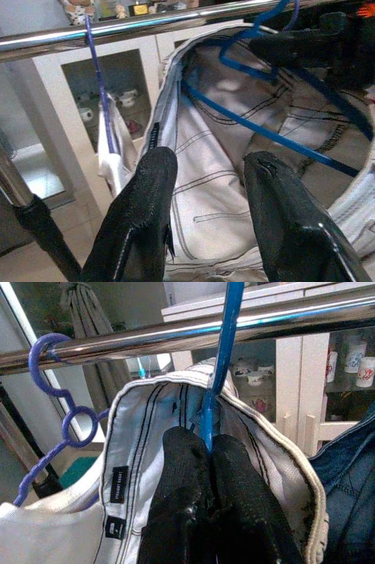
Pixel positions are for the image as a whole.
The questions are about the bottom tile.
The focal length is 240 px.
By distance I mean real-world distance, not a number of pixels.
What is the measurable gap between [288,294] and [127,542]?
0.68 meters

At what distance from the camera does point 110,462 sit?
0.458 feet

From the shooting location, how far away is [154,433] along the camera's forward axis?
139mm

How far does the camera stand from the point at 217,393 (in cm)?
9.0

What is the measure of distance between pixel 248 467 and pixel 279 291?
2.284ft

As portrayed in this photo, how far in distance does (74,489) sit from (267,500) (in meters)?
0.20

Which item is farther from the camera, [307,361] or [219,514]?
[307,361]

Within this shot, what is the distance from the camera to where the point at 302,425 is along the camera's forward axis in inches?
29.10

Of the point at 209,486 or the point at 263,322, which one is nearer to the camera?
the point at 209,486

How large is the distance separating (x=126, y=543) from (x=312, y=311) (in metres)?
0.18

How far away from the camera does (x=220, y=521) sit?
0.06m

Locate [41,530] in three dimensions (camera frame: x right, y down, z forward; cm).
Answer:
(-11.6, 8.8, 18.5)

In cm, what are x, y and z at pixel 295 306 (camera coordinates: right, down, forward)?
(6.2, -6.4, 13.2)

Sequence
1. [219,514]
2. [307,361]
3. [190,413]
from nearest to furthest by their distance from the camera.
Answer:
[219,514] → [190,413] → [307,361]

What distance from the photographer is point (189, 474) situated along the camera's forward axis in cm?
6.5

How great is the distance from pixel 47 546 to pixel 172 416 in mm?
153

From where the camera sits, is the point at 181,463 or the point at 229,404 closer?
the point at 181,463

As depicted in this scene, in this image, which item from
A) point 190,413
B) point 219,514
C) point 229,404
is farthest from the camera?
point 190,413

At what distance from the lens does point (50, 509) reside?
0.20 meters

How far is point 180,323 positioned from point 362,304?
10.0 cm

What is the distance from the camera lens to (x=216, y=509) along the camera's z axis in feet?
0.21

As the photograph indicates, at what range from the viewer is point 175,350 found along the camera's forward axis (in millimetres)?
159

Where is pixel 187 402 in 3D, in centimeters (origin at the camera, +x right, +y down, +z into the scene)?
(0.0, -1.0, 13.1)
